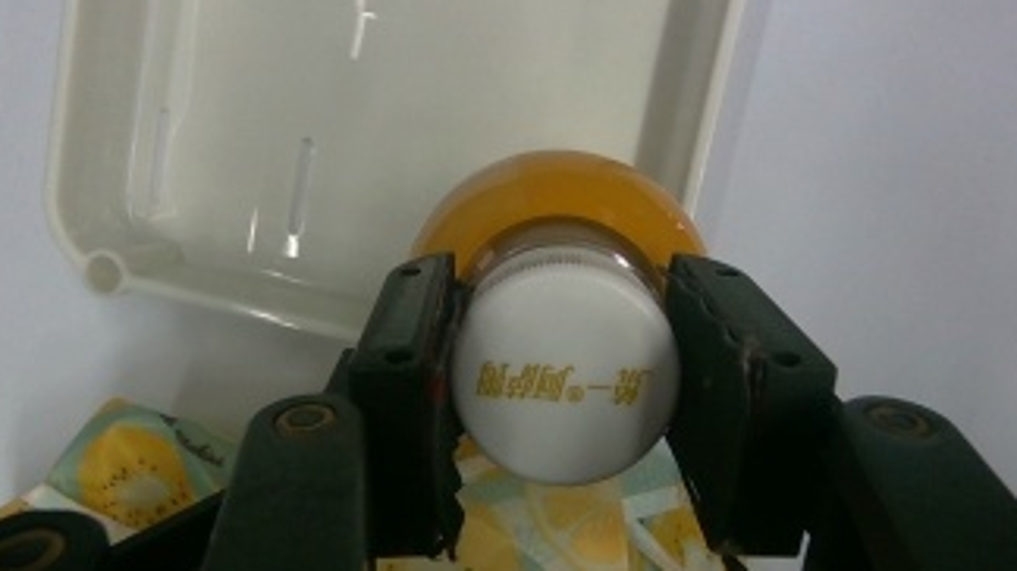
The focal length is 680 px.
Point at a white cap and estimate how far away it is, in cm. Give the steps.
Pixel: (566, 359)
Edges: (565, 249), (565, 481)
Size in the image = 481 - 249 = 232 px
True size ≈ 3.2 cm
Distance = focal length * true size / size in the image = 680 * 3.2 / 232 = 9.4 cm
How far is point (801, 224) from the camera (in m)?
0.24
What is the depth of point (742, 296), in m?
0.09
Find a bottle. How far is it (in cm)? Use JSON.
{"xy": [560, 230], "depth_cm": 11.2}
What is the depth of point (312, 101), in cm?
24.5
